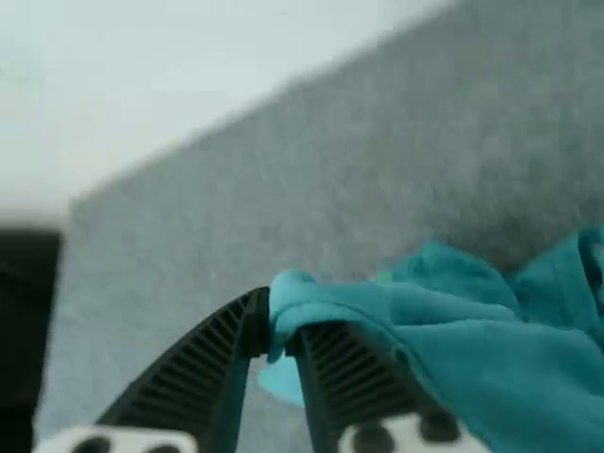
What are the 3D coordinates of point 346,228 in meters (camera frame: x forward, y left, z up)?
(0.396, -0.043, -0.001)

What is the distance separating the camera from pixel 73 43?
0.431 meters

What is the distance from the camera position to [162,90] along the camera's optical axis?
0.495 meters

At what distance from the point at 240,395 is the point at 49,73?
18.76 inches

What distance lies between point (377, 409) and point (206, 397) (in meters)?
0.035

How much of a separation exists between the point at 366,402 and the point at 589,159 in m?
0.325

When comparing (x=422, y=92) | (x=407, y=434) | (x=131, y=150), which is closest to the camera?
(x=407, y=434)

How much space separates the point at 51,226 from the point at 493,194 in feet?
2.086

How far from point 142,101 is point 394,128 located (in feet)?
0.972

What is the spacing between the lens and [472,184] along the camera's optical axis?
0.358m

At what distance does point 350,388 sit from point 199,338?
1.56 inches

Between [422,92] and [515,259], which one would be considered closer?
[515,259]

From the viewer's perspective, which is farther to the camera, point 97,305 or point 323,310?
point 97,305

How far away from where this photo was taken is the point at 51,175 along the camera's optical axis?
1.899ft

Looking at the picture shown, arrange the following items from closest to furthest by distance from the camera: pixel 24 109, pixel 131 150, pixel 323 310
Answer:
pixel 323 310, pixel 24 109, pixel 131 150

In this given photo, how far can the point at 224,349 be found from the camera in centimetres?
10.4

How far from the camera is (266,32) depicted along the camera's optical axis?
1.502 ft

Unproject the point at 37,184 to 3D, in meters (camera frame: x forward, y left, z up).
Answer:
(0.588, 0.362, 0.059)

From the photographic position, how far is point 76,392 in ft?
1.560

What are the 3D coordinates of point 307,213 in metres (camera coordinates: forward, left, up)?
(0.427, -0.007, 0.014)

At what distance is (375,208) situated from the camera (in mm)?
393

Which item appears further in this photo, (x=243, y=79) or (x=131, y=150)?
(x=131, y=150)

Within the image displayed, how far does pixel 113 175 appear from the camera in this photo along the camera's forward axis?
0.599m
